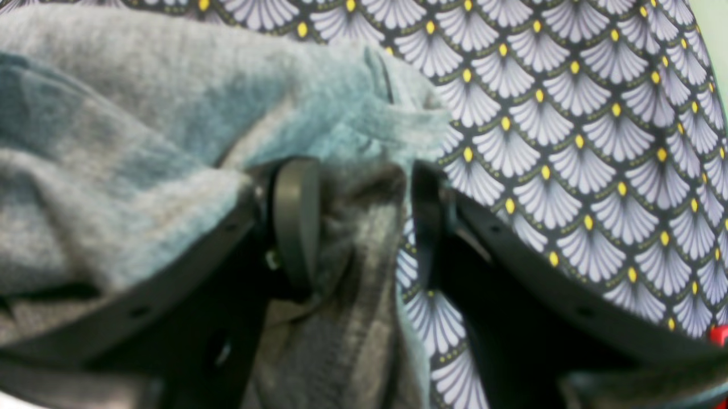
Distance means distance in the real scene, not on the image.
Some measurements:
Euclidean distance the spot at (617, 218) to the spot at (181, 323):
7.0 inches.
the spot at (136, 53) distance from lens:
3.3 inches.
camera-to-spot at (485, 116) distance:
5.7 inches.
camera-to-spot at (162, 219) distance:
3.4 inches.
camera proximity the spot at (181, 323) vs the spot at (622, 162):
The spot at (181, 323).
the spot at (617, 218) camera range:
5.8 inches.
